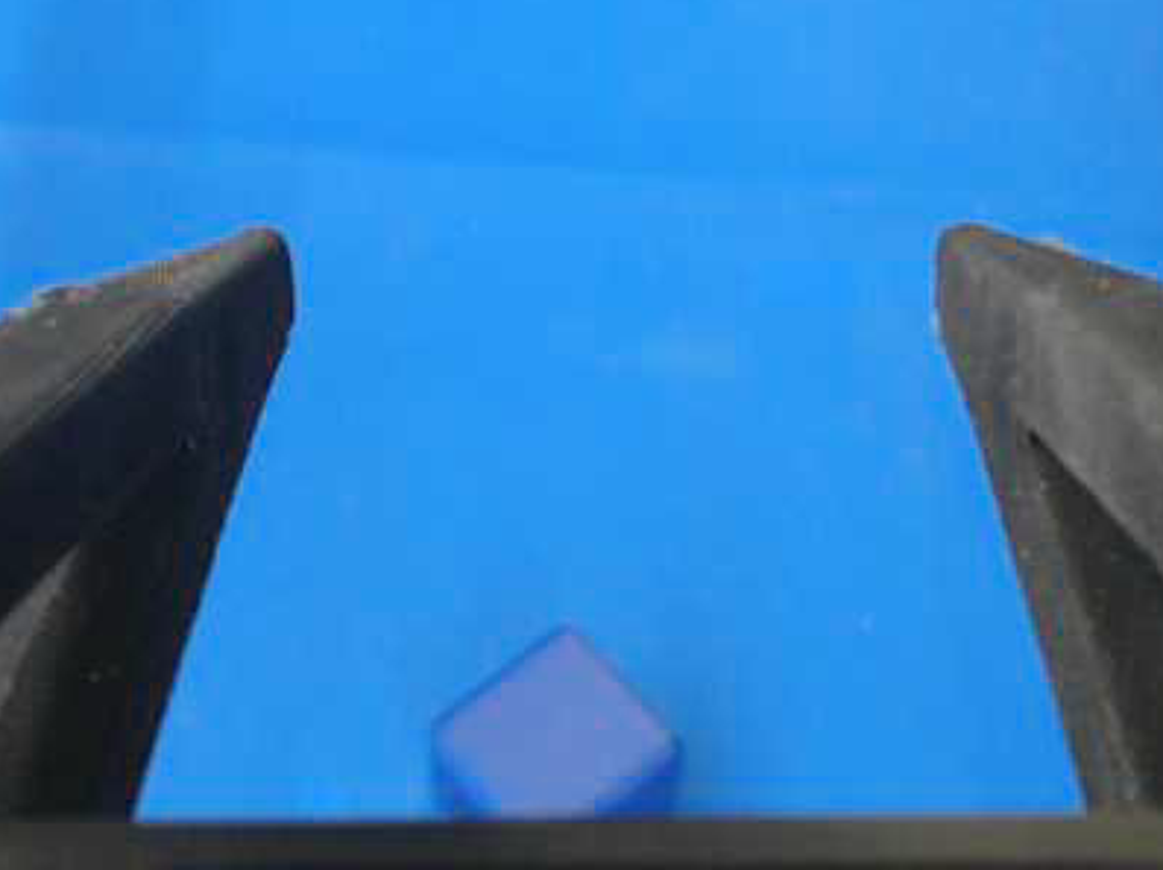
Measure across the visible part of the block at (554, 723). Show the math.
Physical size ~ 4.8 cm
Endpoints: (435, 723), (666, 723)
Size in the image = 666 - 435 = 231 px
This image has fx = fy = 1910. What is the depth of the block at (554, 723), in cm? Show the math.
Depth = focal length * physical size / size in the image = 1910 * 4.8 / 231 = 39.7 cm
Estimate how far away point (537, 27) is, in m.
0.594
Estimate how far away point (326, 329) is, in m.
0.512
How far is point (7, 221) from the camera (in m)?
0.527
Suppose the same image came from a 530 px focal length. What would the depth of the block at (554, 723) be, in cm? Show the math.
Depth = focal length * physical size / size in the image = 530 * 4.8 / 231 = 11.0 cm
